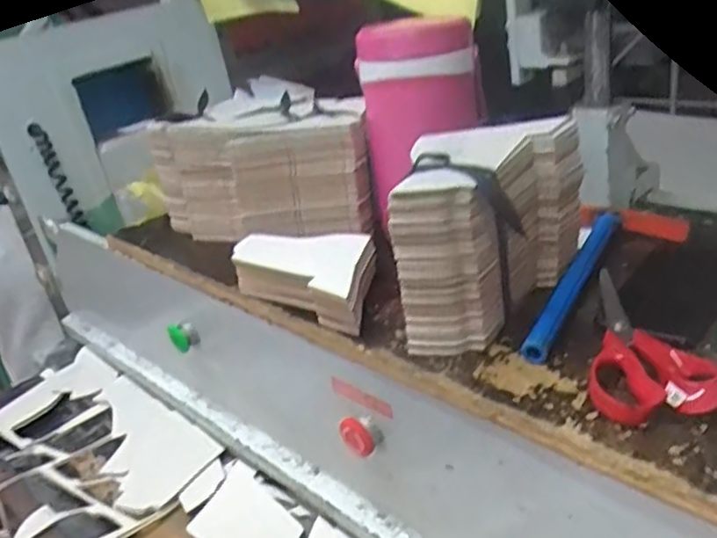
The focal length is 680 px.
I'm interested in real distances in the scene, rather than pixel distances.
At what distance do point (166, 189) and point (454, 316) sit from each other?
53.9cm

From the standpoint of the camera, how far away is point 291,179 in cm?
75.8

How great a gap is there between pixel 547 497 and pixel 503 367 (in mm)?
149

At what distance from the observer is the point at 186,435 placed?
3.143ft

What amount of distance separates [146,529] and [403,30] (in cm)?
65.5

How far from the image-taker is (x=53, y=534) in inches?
33.09

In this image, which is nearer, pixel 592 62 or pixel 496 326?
pixel 496 326

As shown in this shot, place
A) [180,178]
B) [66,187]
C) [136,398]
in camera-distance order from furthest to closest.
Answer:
[66,187] → [136,398] → [180,178]

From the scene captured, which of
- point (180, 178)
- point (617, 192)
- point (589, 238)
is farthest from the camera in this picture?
point (180, 178)

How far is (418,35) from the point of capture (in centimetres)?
72.5

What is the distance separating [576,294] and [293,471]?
0.398 m

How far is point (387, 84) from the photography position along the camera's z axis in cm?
73.6

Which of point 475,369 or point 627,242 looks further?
point 627,242

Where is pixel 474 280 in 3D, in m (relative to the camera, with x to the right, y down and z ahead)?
(0.092, 0.009, 0.540)

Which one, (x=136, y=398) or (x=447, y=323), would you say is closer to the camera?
(x=447, y=323)

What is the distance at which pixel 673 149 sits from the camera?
1.331 metres

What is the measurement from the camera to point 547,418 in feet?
1.560

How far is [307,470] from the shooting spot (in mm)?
797

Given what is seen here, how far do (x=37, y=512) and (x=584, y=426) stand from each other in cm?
69.3

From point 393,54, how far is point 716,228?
1.262ft

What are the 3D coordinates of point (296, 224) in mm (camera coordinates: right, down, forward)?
(-70, -50, 771)

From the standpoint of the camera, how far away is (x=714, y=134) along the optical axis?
1338 millimetres

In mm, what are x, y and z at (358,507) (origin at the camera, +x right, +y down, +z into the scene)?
(0, 254, 727)
